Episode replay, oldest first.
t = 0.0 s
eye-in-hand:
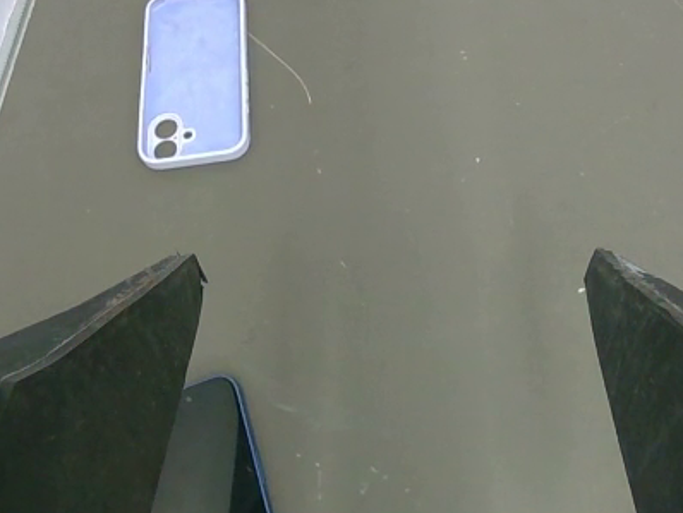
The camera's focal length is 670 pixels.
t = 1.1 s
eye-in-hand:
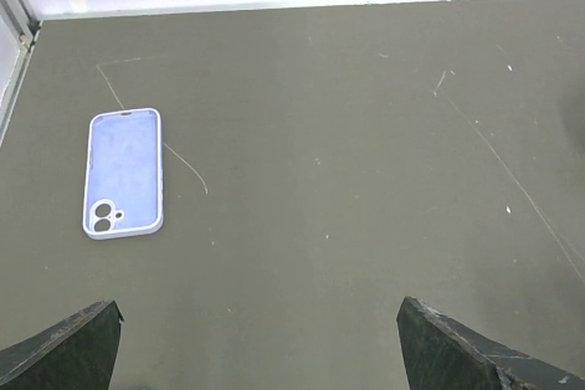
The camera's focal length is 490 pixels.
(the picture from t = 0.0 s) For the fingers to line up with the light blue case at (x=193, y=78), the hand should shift 145 millimetres left.
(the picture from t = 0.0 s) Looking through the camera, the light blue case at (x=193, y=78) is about 490 millimetres away.
